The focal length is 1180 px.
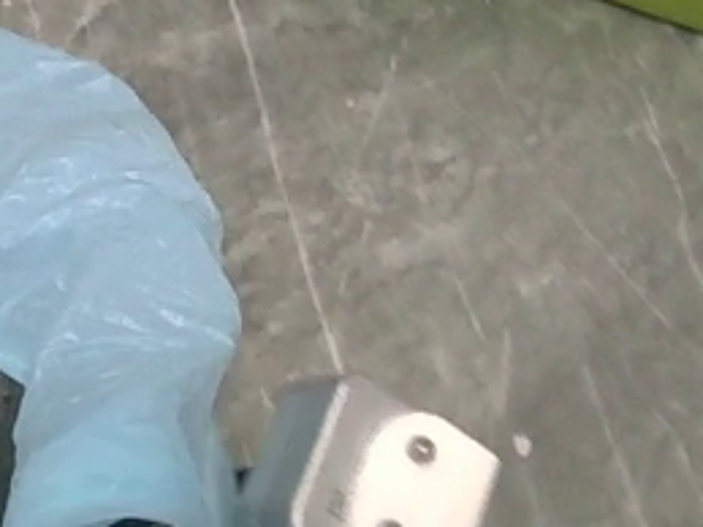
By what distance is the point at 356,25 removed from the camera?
62.2 centimetres

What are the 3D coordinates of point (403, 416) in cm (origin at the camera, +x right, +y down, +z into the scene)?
(0.9, 3.3, 25.9)

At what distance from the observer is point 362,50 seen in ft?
2.016

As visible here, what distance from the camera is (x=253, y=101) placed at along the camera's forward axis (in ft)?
1.856

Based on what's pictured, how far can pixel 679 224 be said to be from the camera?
652 mm

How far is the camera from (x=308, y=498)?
0.243 metres

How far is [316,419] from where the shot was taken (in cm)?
25.8

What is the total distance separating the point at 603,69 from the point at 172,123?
26.6 cm

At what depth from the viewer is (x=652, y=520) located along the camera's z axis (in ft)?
1.814

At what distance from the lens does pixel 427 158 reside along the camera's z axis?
1.962 feet

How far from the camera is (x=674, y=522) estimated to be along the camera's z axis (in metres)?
0.557

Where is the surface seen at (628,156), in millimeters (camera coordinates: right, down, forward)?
(139, -57, 662)

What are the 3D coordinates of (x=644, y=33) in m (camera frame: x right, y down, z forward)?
(0.160, -0.131, 0.717)

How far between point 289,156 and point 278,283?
70mm

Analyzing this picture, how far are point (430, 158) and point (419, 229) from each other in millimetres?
44
